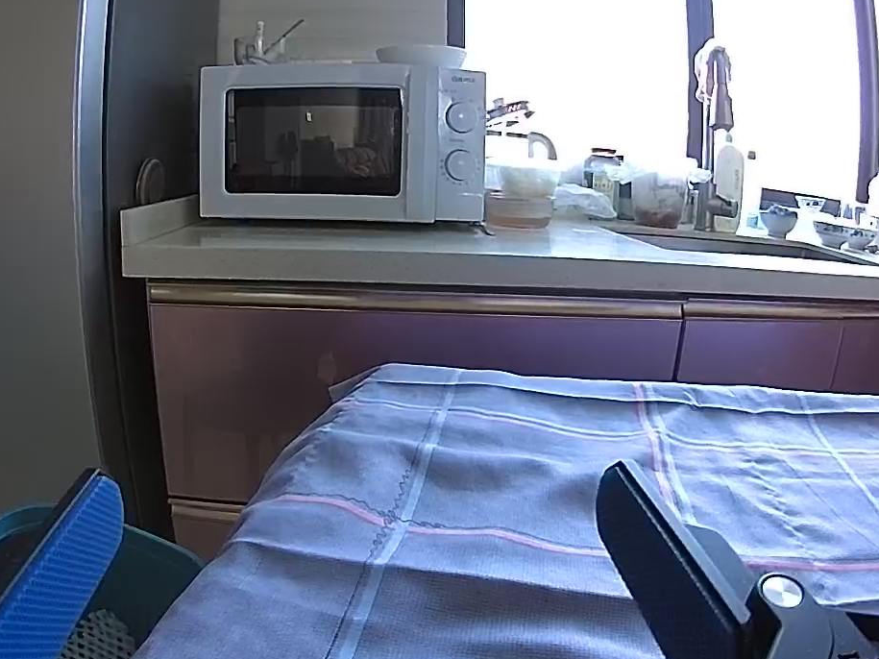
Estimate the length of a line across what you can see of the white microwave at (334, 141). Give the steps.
Physical size ≈ 45.2 cm
Opposite edges: (199, 139), (484, 144)
Apparent size = √((484 - 199)² + (144 - 139)²) = 285 px
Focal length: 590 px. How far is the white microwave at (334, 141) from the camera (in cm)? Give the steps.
Depth = focal length · physical size / apparent size = 590 · 45.2 / 285 = 93.6 cm
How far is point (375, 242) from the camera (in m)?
0.779
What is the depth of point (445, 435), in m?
0.407
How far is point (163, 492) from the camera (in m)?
0.853
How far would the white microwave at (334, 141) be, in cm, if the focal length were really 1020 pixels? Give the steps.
Depth = focal length · physical size / apparent size = 1020 · 45.2 / 285 = 161.8 cm
